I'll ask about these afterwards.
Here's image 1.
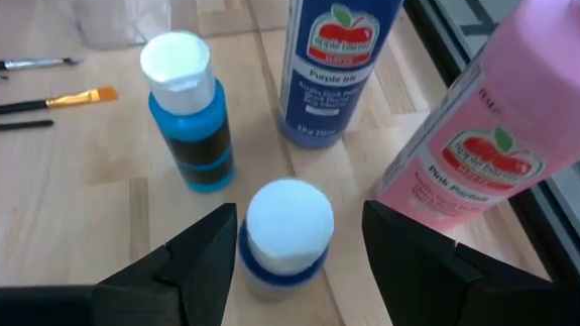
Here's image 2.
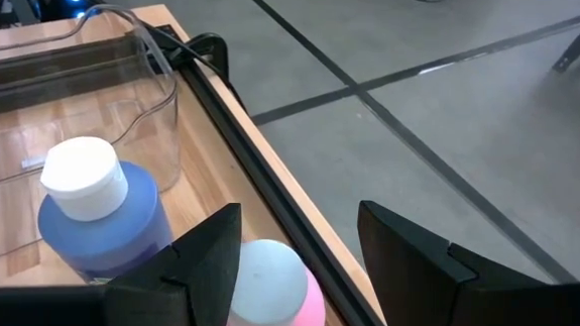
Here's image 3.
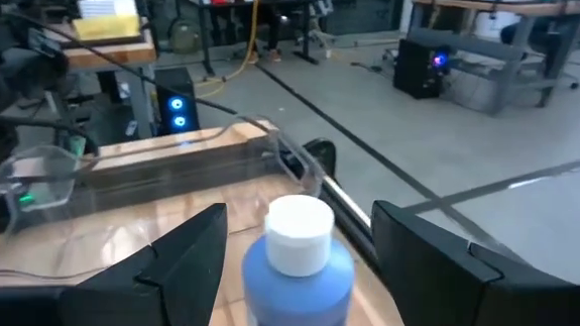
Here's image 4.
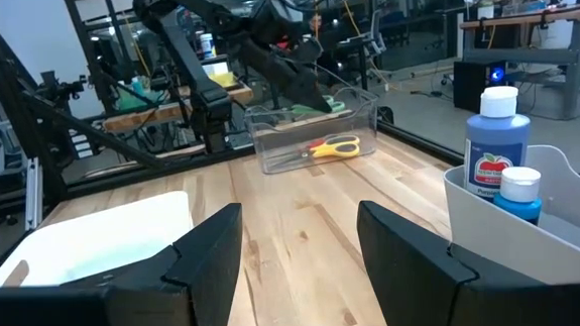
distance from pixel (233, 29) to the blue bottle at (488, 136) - 44 centimetres
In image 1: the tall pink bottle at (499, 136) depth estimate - 11 centimetres
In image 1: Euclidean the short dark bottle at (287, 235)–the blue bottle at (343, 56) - 9 centimetres
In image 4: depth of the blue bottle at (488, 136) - 30 centimetres
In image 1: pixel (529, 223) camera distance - 21 centimetres
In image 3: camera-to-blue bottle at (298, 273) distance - 13 centimetres
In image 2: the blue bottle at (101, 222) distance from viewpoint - 13 centimetres
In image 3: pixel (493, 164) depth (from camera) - 213 centimetres
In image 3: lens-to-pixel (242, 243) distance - 34 centimetres
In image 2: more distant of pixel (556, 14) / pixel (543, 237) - pixel (556, 14)
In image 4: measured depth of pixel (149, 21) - 70 centimetres
